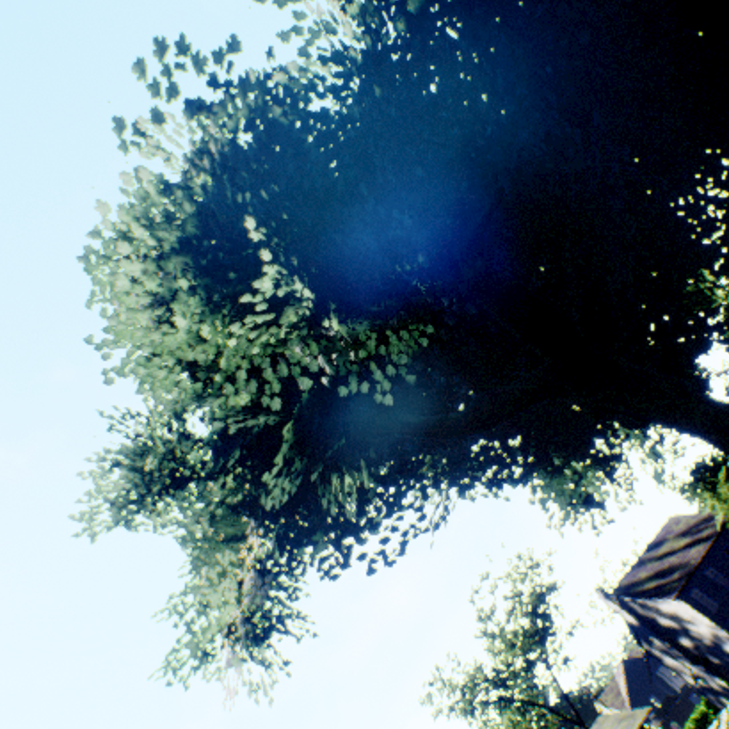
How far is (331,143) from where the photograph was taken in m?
22.1

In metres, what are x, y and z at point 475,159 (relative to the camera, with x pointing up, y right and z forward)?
(7.80, 4.19, 20.95)

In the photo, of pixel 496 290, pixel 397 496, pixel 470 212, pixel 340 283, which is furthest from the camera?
pixel 397 496

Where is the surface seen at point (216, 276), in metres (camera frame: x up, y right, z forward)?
(2.58, -4.25, 16.43)

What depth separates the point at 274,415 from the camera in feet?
65.3

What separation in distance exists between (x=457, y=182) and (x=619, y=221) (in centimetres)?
772

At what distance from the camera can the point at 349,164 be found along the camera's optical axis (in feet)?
75.4

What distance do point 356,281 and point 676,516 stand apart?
50705 mm

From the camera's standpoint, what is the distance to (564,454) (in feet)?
100.0

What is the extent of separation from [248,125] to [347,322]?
1128 cm

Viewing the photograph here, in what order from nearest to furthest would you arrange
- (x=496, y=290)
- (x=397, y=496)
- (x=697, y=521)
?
1. (x=496, y=290)
2. (x=397, y=496)
3. (x=697, y=521)

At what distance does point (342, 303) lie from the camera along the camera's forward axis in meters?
17.0

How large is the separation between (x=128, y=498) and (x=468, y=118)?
21.7m

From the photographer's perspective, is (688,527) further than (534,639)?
No

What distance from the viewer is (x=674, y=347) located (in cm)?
3061

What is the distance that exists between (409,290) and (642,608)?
4571 centimetres

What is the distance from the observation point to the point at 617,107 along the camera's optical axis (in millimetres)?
19311

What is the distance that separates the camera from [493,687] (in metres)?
53.9

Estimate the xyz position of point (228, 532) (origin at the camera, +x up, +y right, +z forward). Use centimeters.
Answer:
(-759, -620, 2673)

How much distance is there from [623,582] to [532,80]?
46.7 m

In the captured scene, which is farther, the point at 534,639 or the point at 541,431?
the point at 534,639

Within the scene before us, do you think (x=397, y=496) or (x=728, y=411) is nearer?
(x=728, y=411)

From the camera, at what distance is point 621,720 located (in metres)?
35.4
